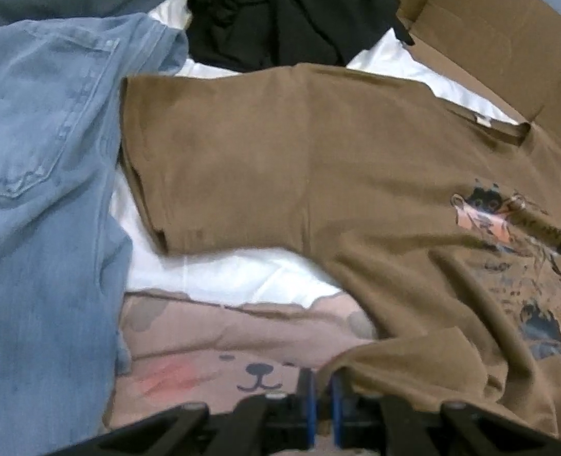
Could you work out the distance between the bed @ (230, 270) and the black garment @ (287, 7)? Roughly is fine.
13 inches
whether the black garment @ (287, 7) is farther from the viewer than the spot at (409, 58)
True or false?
False
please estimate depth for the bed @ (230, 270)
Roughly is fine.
11 inches
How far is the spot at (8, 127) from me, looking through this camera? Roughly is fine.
9 inches
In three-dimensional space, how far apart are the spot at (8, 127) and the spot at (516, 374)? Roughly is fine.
18 inches
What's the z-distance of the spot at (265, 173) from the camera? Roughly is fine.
13 inches
